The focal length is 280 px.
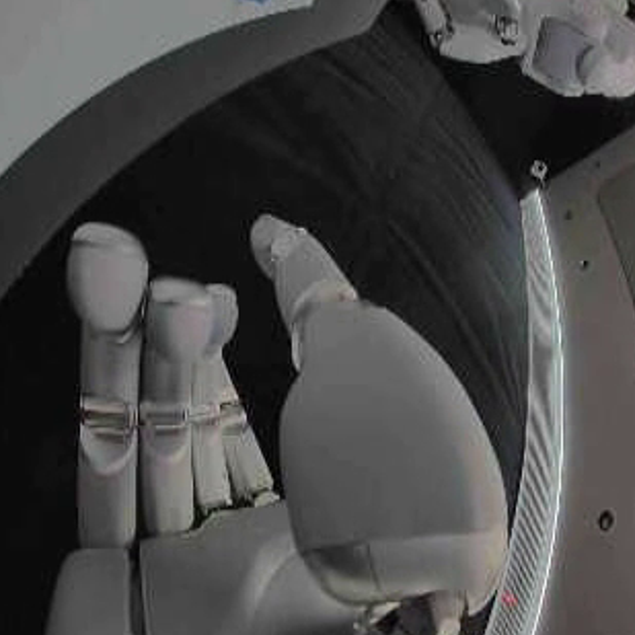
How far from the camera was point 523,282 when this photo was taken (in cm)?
157.6

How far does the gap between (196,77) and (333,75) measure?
109.0cm

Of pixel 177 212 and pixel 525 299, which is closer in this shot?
pixel 177 212

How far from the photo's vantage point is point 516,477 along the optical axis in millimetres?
978

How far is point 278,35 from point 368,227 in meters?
0.608

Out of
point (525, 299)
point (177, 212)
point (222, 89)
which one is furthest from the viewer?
point (525, 299)

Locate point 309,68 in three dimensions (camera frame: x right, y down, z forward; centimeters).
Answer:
(-1.0, -82.6, 98.7)

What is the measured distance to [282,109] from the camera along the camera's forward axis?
829mm

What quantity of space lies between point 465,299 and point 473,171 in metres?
0.968

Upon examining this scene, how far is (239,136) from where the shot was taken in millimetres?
708

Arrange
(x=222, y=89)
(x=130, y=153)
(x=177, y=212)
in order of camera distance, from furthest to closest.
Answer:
(x=177, y=212), (x=222, y=89), (x=130, y=153)

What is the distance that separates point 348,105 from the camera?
1.035 metres

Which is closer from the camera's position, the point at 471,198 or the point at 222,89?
the point at 222,89

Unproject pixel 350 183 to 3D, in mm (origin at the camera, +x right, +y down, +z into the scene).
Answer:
(114, -353, 883)

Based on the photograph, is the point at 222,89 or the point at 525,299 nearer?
the point at 222,89

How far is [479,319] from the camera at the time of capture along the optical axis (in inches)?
42.85

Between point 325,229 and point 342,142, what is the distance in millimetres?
350

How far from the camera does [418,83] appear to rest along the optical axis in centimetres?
158.3

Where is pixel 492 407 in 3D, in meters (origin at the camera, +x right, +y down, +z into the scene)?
(0.710, 0.274, 0.979)

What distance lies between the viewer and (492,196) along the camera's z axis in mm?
1660

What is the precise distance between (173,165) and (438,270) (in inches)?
36.26

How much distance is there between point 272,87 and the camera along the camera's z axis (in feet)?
2.755

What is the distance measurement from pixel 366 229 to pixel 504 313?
91.6 cm
